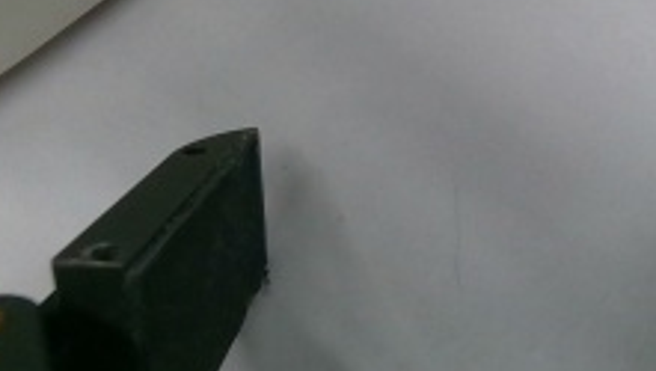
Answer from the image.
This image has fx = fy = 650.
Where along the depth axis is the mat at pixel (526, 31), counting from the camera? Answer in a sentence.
That's 12.0 cm.
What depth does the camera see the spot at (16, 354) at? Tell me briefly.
About 6.0 cm.
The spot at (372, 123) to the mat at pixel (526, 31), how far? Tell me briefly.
Just about 3.6 cm.
